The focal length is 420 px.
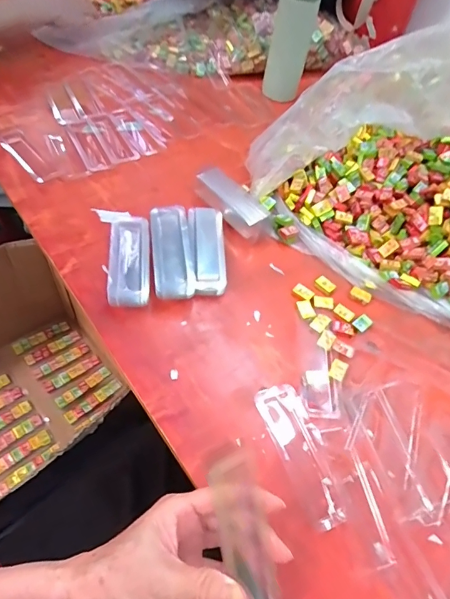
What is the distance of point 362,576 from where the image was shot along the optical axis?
0.359 m

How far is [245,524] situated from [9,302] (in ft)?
2.366

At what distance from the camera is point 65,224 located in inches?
23.05

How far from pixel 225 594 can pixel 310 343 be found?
0.940 feet

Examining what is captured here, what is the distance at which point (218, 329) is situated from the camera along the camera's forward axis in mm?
508

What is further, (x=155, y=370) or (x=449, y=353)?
(x=449, y=353)

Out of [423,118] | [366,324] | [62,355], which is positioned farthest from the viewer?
[62,355]

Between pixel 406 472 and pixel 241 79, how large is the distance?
0.787 meters

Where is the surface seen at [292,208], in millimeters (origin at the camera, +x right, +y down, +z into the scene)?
(102, -139, 636)

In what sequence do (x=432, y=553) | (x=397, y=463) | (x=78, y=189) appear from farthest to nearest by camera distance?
(x=78, y=189), (x=397, y=463), (x=432, y=553)

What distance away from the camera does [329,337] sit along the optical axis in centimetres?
50.7

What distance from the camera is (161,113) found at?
0.775 m

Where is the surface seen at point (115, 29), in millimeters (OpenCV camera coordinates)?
(-216, -533, 828)

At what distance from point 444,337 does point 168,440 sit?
36.6 centimetres

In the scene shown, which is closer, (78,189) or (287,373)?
(287,373)

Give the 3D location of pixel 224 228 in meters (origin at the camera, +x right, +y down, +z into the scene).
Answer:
(-0.001, -0.103, 0.601)

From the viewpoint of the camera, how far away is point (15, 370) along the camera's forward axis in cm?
88.5

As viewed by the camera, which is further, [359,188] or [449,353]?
[359,188]

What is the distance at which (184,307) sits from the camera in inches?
20.32

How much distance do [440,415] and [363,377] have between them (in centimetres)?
8.8

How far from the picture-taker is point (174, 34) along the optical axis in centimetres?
89.1

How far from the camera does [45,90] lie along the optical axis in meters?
0.925

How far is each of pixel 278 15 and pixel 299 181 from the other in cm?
35.2
